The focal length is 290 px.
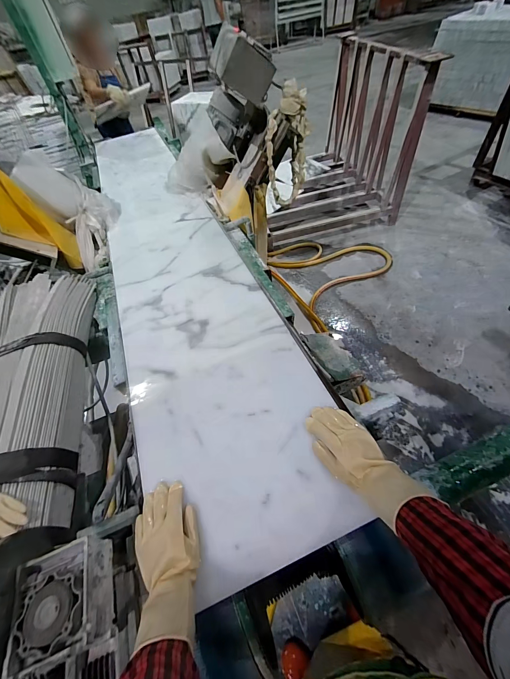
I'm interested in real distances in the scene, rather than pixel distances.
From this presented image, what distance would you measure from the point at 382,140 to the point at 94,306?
2.206 meters

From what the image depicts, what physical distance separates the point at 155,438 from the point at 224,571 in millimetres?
294

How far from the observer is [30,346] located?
91.0 centimetres

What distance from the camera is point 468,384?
143.3 cm

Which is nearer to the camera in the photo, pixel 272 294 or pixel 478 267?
pixel 272 294

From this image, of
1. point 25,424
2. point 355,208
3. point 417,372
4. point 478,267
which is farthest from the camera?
point 355,208

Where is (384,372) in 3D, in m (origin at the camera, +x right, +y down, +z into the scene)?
(0.691, 0.174, 1.526)

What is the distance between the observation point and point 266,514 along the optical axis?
21.24 inches

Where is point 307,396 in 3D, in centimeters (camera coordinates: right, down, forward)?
(12.3, 13.4, 67.7)

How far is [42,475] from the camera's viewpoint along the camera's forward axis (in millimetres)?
723

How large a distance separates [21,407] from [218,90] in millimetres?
1379

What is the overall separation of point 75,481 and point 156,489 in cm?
43.6

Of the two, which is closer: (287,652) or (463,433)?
(287,652)

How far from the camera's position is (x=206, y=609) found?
0.462 meters

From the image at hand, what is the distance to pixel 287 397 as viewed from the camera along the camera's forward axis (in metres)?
0.681

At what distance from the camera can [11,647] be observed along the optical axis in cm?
41.9

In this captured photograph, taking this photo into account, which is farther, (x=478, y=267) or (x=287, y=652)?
(x=478, y=267)

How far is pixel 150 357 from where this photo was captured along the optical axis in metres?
0.810

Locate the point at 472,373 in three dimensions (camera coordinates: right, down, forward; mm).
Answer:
(1118, 177, 1472)

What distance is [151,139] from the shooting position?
6.578 feet

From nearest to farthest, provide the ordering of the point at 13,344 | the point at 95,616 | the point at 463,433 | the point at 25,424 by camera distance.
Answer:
the point at 95,616 → the point at 25,424 → the point at 13,344 → the point at 463,433

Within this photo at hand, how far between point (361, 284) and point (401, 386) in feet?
2.469

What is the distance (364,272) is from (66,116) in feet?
7.092
